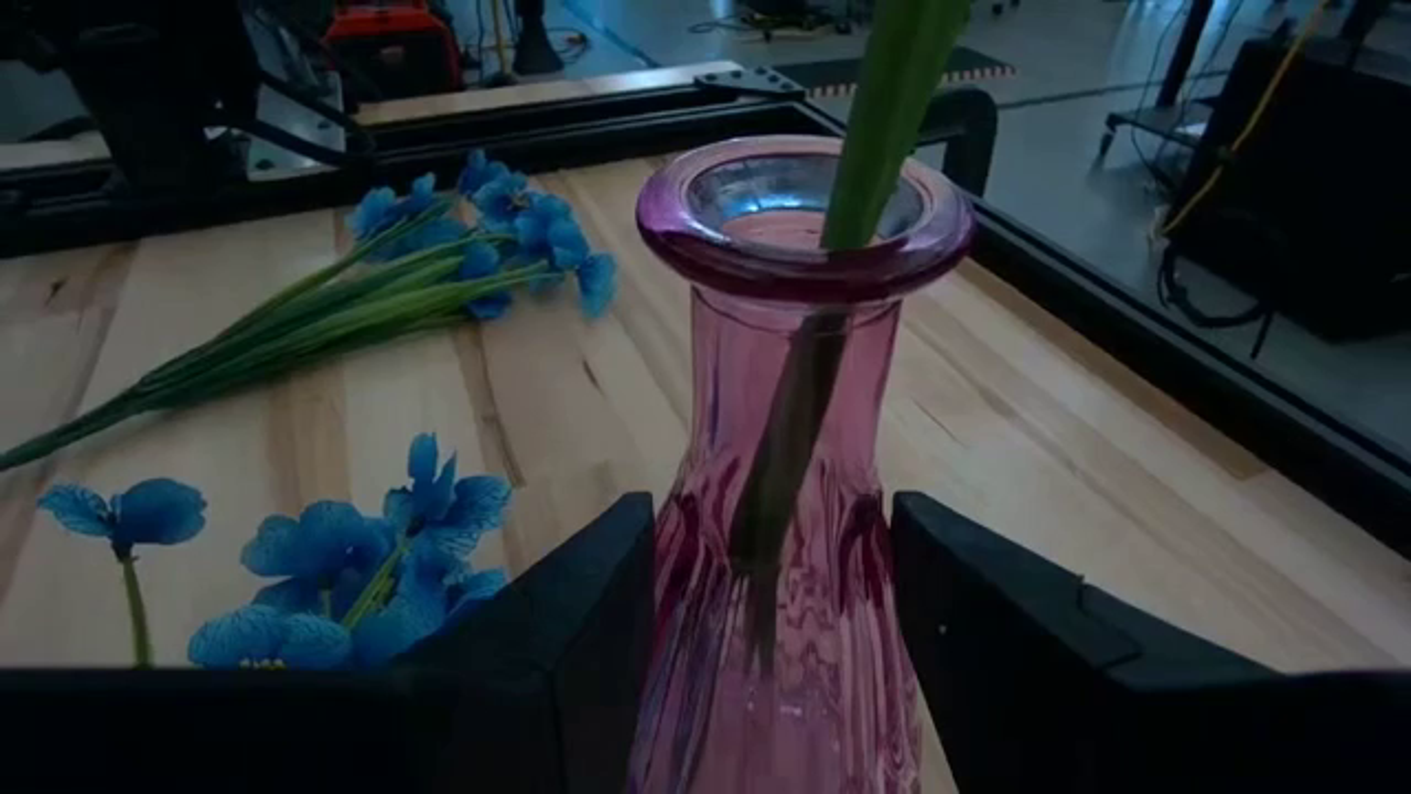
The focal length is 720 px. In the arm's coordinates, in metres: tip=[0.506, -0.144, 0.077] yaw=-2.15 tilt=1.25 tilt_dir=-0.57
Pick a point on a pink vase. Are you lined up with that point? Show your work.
Pink vase: pixel (799, 442)
Going straight down, the gripper lands at: (781, 521)
Gap right in the picture ≈ 0.001 m
Gap up in the picture ≈ -0.010 m, ignoring height (the point only appears above the landing spot because of the viewpoint)
Picture right, in the arm's axes = (cos(yaw), sin(yaw)) = (cos(-2.15), sin(-2.15)) = (-0.547, -0.837)
Picture up, in the arm's axes = (-sin(yaw), cos(yaw)) = (0.837, -0.547)
Move = gap right × picture right + gap up × picture up = 0.001 × (-0.547, -0.837) + (-0.010) × (0.837, -0.547) = (-0.009, 0.005) m
Goal = tip + move = (0.506, -0.144) + (-0.009, 0.005) = (0.497, -0.139) m
Distance to move = √((-0.009)² + 0.005²) = 0.010 m
Lined up (within 0.02 m)? 0.010 < 0.02, so yes
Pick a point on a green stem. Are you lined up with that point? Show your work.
Green stem: pixel (871, 133)
Going straight down, the gripper lands at: (781, 521)
Gap right in the picture ≈ 0.006 m
Gap up in the picture ≈ -0.001 m
Picture right, in the arm's axes = (cos(yaw), sin(yaw)) = (cos(-2.15), sin(-2.15)) = (-0.547, -0.837)
Picture up, in the arm's axes = (-sin(yaw), cos(yaw)) = (0.837, -0.547)
Move = gap right × picture right + gap up × picture up = 0.006 × (-0.547, -0.837) + (-0.001) × (0.837, -0.547) = (-0.004, -0.004) m
Goal = tip + move = (0.506, -0.144) + (-0.004, -0.004) = (0.502, -0.148) m
Distance to move = √((-0.004)² + (-0.004)²) = 0.006 m
Lined up (within 0.02 m)? 0.006 < 0.02, so yes
